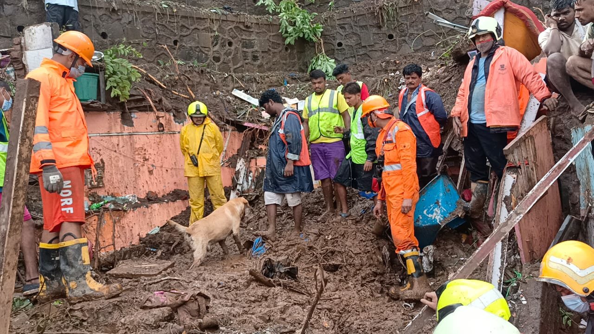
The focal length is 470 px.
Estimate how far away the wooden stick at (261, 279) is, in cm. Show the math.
Endpoints: (248, 270), (275, 287)
Actual size ≈ 31.5 cm
Size in the image = √((275 - 248)² + (287 - 270)²) = 32 px
Depth = focal length × actual size / size in the image = 470 × 31.5 / 32 = 462.7 cm
